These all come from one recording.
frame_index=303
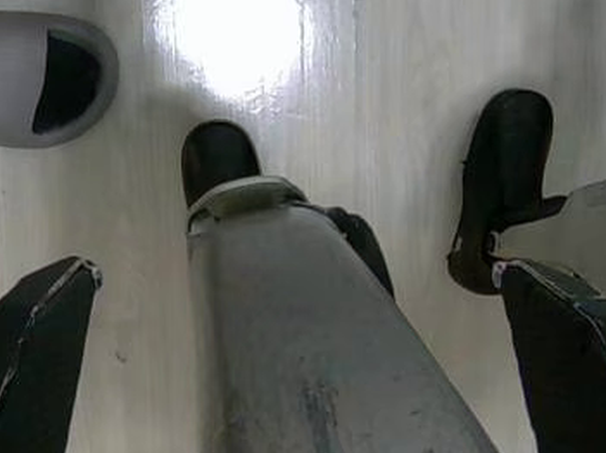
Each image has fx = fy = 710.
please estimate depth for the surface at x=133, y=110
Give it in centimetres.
58.9
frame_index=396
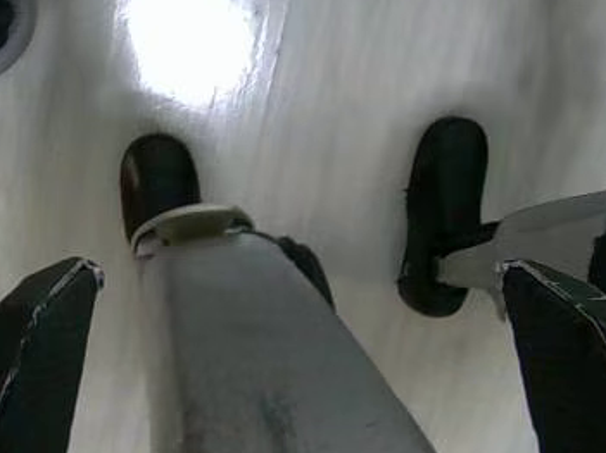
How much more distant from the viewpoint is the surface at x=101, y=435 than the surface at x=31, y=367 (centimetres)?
58.5
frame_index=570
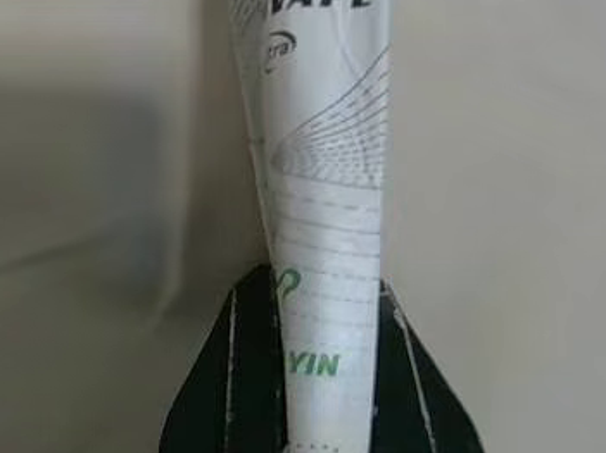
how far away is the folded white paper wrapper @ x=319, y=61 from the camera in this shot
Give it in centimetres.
7.7
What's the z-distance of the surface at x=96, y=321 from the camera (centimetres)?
9.4
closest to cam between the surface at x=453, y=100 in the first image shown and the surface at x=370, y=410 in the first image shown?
surface at x=370, y=410 in the first image shown
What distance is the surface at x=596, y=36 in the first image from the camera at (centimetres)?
63.9
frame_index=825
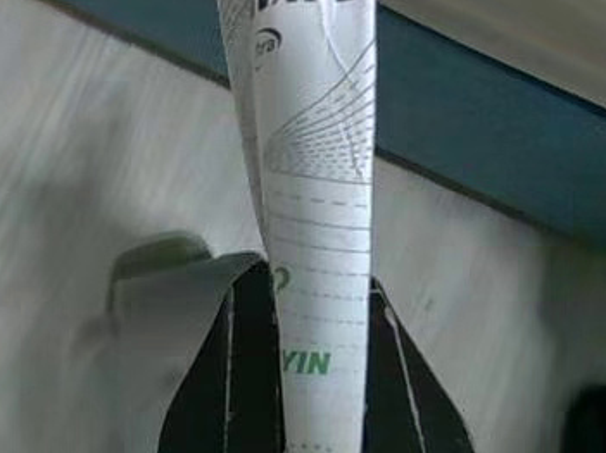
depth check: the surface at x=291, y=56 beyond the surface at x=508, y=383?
no
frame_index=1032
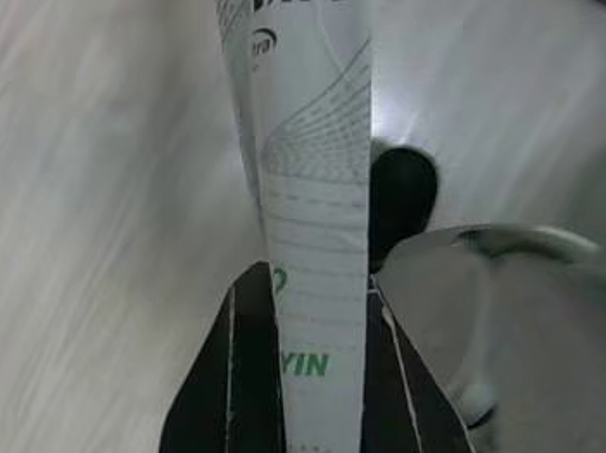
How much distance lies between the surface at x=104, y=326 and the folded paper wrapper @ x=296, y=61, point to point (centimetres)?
60.8
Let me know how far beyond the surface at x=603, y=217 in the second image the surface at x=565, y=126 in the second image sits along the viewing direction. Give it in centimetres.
27.8
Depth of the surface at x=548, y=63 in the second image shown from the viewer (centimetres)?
66.3
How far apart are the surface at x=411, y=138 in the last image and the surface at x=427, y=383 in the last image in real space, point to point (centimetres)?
55.1
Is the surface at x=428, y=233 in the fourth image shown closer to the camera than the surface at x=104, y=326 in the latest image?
yes
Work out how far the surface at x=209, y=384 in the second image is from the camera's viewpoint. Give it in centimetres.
17.4
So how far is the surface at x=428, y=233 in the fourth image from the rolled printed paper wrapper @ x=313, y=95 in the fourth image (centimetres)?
48.0
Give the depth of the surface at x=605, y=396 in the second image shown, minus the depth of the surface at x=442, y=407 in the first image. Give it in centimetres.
-6.5
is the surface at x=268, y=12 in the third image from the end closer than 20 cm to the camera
yes
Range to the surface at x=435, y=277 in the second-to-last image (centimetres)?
53.8
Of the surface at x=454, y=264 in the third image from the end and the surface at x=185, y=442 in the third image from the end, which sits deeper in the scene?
surface at x=454, y=264 in the third image from the end
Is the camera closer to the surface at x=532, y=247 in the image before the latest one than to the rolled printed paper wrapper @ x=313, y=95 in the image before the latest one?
no
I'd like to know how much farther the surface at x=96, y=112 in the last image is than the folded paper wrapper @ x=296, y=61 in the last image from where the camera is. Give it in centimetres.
54.5
